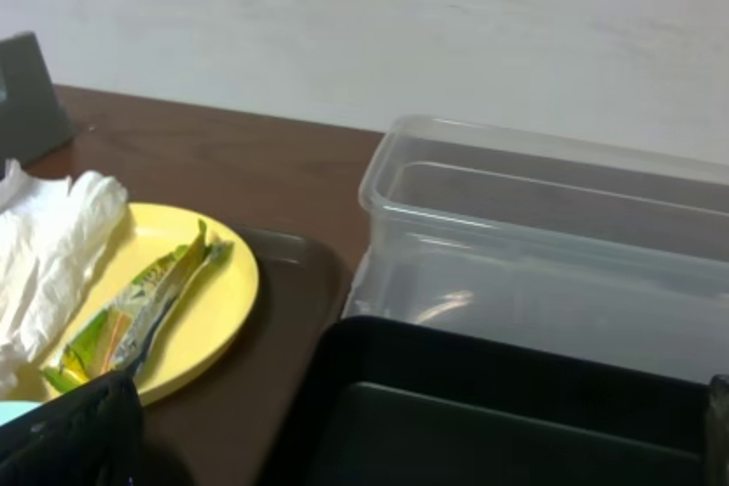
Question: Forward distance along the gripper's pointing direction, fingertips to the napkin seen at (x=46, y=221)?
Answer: around 245 millimetres

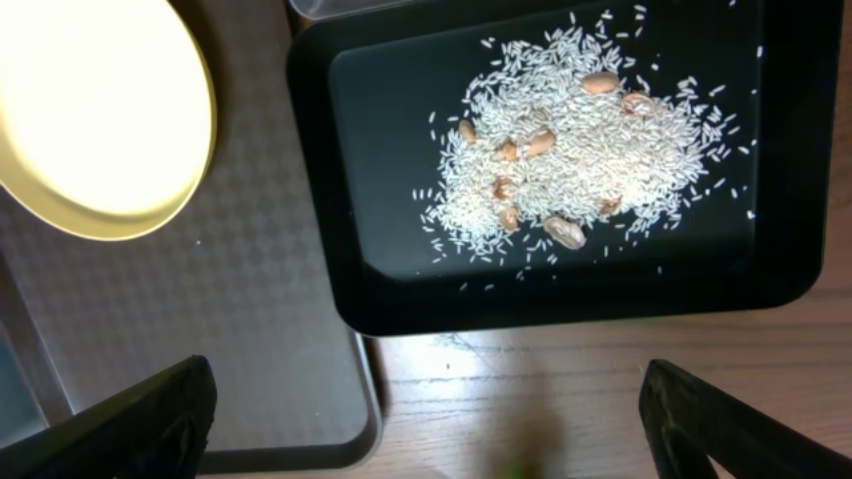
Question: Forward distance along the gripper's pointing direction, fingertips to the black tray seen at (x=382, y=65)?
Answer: around 214 millimetres

